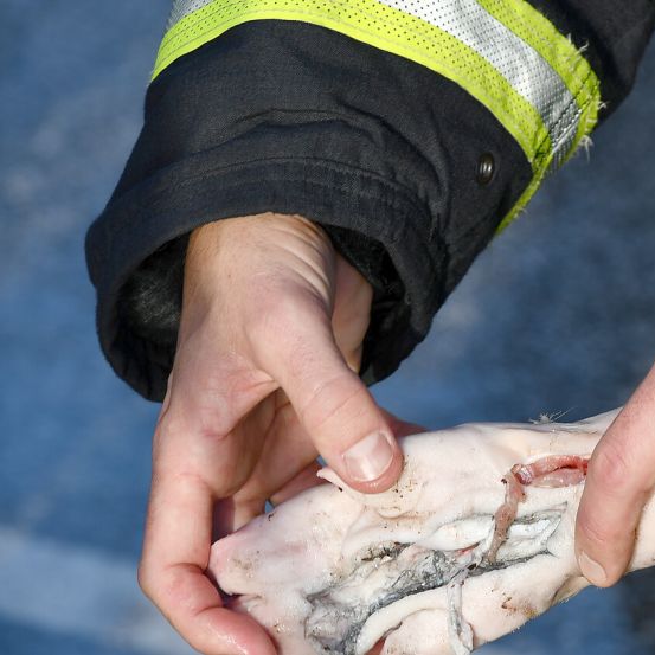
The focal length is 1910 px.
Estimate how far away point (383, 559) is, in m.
0.66
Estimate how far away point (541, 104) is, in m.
0.69
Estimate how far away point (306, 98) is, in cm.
63.0
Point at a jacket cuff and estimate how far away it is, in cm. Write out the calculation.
Pixel: (303, 167)
Edge pixels: (90, 231), (513, 139)
Span in the image = √((513 - 90)² + (231 - 139)²) = 433 px
Physical span ≈ 14.5 cm
Distance = focal length · physical span / span in the image = 1910 · 14.5 / 433 = 64.0 cm
